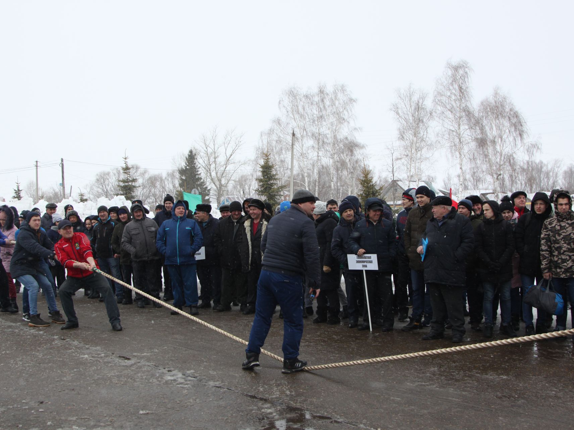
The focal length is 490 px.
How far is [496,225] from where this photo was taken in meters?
7.31

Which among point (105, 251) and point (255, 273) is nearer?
point (255, 273)

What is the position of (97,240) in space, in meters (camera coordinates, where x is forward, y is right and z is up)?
(11.20, -4.28, -0.58)

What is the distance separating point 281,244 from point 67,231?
161 inches

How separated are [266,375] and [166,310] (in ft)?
15.5

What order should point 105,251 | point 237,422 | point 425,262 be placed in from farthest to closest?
point 105,251
point 425,262
point 237,422

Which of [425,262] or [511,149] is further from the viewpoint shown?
[511,149]

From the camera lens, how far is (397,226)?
879 centimetres

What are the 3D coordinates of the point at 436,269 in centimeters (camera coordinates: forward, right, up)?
(698, 212, -78)

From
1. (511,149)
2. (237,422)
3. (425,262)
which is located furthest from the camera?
(511,149)

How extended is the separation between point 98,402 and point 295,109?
4091 centimetres

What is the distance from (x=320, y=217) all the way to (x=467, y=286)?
2722 millimetres

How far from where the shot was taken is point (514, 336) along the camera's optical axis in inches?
279

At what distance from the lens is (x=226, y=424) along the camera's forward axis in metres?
4.06

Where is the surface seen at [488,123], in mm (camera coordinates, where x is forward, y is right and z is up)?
(40592, 16542, 7512)

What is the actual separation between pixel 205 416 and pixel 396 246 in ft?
15.4

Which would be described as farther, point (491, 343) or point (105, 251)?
point (105, 251)

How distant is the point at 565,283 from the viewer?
22.5ft

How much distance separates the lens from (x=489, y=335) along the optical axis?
7.08 meters

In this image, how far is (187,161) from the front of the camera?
6577cm

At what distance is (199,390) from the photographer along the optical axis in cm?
490

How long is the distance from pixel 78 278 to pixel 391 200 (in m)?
55.4

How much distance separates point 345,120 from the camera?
4306 centimetres
